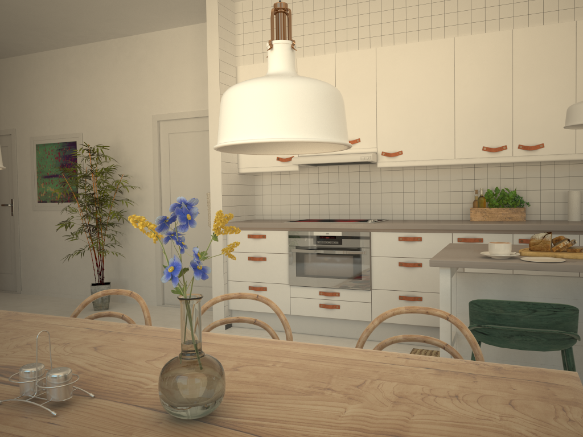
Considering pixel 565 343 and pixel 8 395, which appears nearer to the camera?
pixel 8 395

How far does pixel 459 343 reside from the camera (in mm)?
2504

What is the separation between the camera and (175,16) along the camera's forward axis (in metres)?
4.85

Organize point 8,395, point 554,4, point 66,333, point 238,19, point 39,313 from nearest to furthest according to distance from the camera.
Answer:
point 8,395 < point 66,333 < point 554,4 < point 238,19 < point 39,313

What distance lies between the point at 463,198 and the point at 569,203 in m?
0.77

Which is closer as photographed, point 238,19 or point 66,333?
point 66,333

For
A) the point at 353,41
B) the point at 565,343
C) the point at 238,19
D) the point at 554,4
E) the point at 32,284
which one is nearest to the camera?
the point at 565,343

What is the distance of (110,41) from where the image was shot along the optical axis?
5532mm

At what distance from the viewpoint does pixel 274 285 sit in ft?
13.9

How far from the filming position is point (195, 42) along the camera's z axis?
5099 mm

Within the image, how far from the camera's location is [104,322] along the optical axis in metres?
1.59

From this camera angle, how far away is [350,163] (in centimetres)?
423

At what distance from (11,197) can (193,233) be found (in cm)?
272

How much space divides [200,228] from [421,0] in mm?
2950

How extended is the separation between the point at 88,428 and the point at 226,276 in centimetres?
356

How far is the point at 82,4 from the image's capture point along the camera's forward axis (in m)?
4.52

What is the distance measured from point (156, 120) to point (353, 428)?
4916 millimetres

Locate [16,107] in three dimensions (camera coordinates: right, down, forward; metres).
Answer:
(-3.35, -1.30, 6.15)

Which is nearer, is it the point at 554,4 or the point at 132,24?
the point at 554,4

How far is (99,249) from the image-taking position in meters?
5.33

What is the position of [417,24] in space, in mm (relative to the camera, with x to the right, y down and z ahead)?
(976, -1472, 3908)

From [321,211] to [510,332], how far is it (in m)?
2.85

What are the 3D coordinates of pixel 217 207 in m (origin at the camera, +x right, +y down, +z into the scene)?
(-0.64, -0.06, 4.36)
